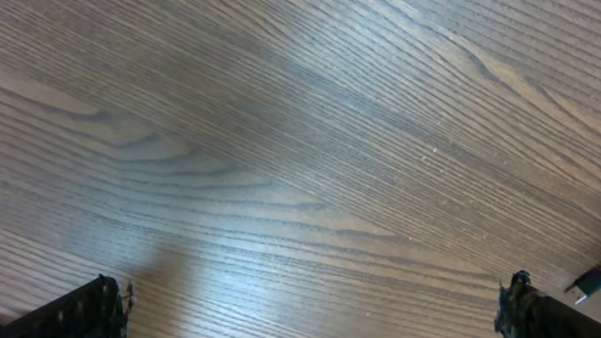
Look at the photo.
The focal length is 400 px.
Input: How far away does pixel (267,66) sit from the point where this was shot, in inches? Answer in a sentence.
Output: Pixel (267,66) appears at a camera distance of 11.3 inches.
Input: Is pixel (431,330) nearer to the camera than pixel (26,201), or the other way round? Answer in a sentence.
Output: Of pixel (26,201) and pixel (431,330), the one in front from the camera's view is pixel (26,201).
Input: Tell me the distance between pixel (26,201) and pixel (427,134). I need it in inches. Answer in a sentence.
Output: The straight-line distance between pixel (26,201) and pixel (427,134) is 12.4 inches.
Input: Please report the distance between the lens and pixel (427,134). I need it in inches. Answer in a sentence.
Output: Pixel (427,134) is at a depth of 12.3 inches.
Input: i need the depth for pixel (123,172)
I need it in inches. Answer in a sentence.
Output: In camera coordinates, pixel (123,172) has a depth of 12.0 inches.
Input: Does pixel (146,287) fall at a range of less than 5.6 inches from the camera? (yes/no)
Output: no
